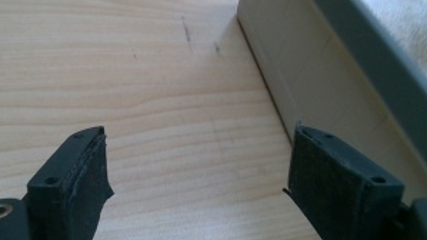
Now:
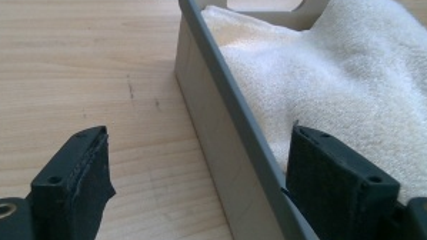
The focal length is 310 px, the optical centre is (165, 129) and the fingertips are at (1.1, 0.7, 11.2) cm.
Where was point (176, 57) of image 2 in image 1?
[239, 3]
